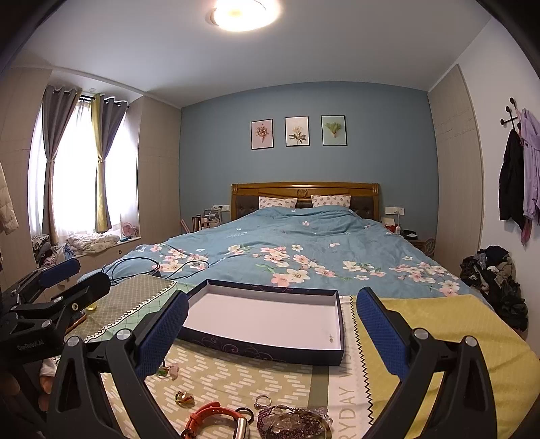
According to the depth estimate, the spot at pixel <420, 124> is 6 ft from the camera.
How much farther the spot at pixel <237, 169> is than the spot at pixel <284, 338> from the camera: 8 ft.
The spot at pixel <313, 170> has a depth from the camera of 8 ft.
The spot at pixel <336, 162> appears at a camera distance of 7 ft.
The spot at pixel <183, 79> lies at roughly 6 ft from the camera.
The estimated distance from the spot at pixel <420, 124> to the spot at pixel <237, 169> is 8 ft.
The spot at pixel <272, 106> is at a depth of 8 ft.
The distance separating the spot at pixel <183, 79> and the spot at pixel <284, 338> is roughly 9 ft.
